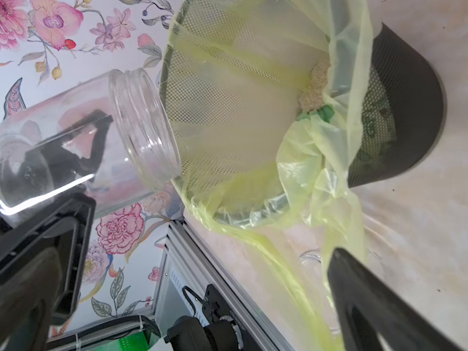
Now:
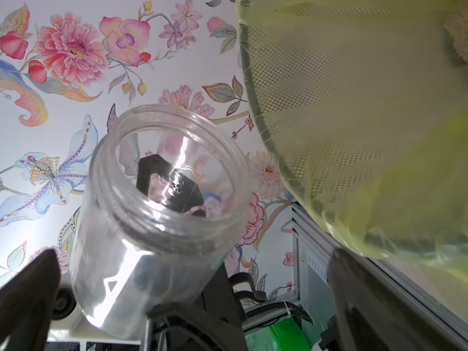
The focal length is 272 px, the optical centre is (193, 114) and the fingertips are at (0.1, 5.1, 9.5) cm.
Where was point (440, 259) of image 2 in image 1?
[251, 222]
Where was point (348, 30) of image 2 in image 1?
[242, 80]
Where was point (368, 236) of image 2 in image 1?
[216, 213]
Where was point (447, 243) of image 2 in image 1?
[255, 211]
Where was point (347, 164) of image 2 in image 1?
[217, 173]
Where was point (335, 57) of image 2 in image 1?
[229, 95]
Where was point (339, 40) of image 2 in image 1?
[235, 85]
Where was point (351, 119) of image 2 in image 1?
[229, 143]
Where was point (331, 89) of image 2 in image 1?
[221, 118]
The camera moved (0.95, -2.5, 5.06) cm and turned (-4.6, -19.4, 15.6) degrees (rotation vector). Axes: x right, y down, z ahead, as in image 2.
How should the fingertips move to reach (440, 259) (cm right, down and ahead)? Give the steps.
Same point in image 1: (251, 222)
Lens distortion: small
With the camera's turn undone = (251, 222) rotated by (4.6, 19.4, -15.6) degrees = (384, 177)
Shift in y = 177 - 259 = -82 px
Pixels from centre = 177 - 114 = 63 px
Depth = (focal length × move down - pixels from centre × move ahead) / shift = (272 × (-2.5) - 63 × 5.06) / (-82) = (-680 - 318.78) / (-82) = -998.78 / (-82) = 12.2 cm
Right of the camera ≈ 11.1 cm
Down from the camera ≈ 6.1 cm
Offset = (right, down, depth) - fingertips = (11.1, 6.1, 12.2) - (0.1, 5.1, 9.5) = (11.0, 1.0, 2.7) cm
Would closing now pinch that exact spot? no
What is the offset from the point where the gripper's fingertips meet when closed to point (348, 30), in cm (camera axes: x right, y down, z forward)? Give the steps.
Same point in image 1: (242, 80)
Lens distortion: small, but non-square pixels can throw off triangulation
Depth by eye ≈ 27.4 cm
Right of the camera ≈ 15.6 cm
Down from the camera ≈ -7.8 cm
Offset = (right, down, depth) - fingertips = (15.6, -7.8, 27.4) - (0.1, 5.1, 9.5) = (15.5, -12.9, 17.9) cm
Would closing now pinch that exact spot? no
